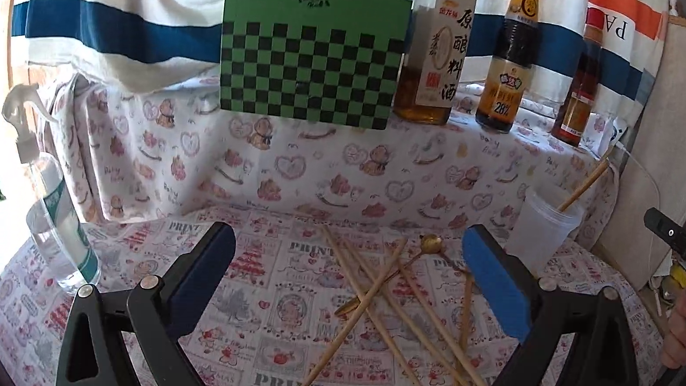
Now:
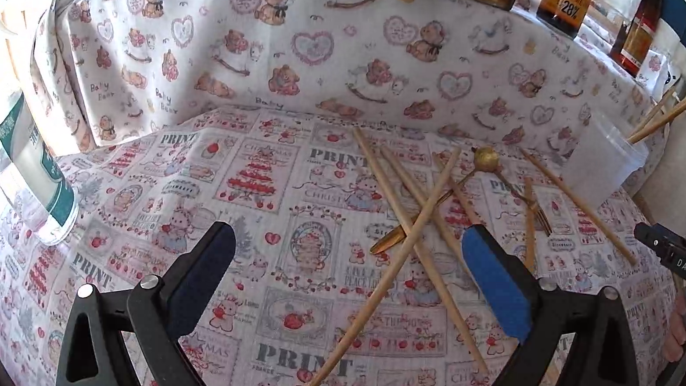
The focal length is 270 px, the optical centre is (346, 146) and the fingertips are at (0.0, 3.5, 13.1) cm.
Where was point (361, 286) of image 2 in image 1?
[328, 337]
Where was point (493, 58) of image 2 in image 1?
[430, 166]
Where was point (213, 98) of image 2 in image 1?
[213, 198]
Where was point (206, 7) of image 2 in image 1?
[210, 129]
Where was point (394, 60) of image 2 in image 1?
[351, 176]
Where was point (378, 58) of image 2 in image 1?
[340, 174]
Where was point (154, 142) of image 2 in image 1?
[163, 227]
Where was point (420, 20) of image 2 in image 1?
[369, 146]
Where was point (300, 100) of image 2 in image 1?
[281, 204]
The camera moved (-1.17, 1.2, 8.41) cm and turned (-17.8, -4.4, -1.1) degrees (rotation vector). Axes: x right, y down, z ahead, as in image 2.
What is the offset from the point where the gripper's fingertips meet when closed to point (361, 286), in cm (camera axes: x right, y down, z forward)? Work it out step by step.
Same point in image 1: (328, 337)
Lens distortion: too large to triangulate
Estimated depth ≈ 15.6 cm
Right of the camera ≈ 1.0 cm
Down from the camera ≈ 8.9 cm
From the fingertips = (right, down, depth) - fingertips = (1.0, 8.9, 15.6) - (0.0, 3.5, 13.1) = (1.0, 5.4, 2.5) cm
Would the fingertips close on that exact spot? no
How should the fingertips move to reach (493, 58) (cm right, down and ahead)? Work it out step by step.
Same point in image 1: (430, 166)
Lens distortion: too large to triangulate
Estimated depth ≈ 21.6 cm
Right of the camera ≈ 13.7 cm
Down from the camera ≈ -8.2 cm
From the fingertips = (right, down, depth) - fingertips = (13.7, -8.2, 21.6) - (0.0, 3.5, 13.1) = (13.7, -11.7, 8.5) cm
Would the fingertips close on that exact spot? no
